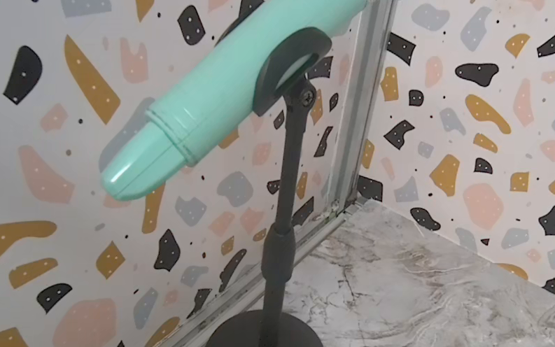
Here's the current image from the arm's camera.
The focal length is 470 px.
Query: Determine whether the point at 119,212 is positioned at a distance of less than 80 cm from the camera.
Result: Yes.
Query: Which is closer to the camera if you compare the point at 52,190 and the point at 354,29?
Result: Of the point at 52,190 and the point at 354,29, the lower depth value goes to the point at 52,190.
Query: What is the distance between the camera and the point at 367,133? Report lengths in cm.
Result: The point at 367,133 sits 68.6 cm from the camera.
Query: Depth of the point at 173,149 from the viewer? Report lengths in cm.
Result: The point at 173,149 is at a depth of 23.9 cm.
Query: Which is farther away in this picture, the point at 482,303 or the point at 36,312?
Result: Comparing the point at 482,303 with the point at 36,312, the object at greater depth is the point at 482,303.
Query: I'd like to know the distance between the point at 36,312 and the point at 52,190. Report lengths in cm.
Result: The distance separating the point at 36,312 and the point at 52,190 is roughly 9.0 cm.
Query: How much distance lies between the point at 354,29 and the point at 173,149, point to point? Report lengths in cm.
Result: The point at 173,149 lies at a distance from the point at 354,29 of about 41.7 cm.
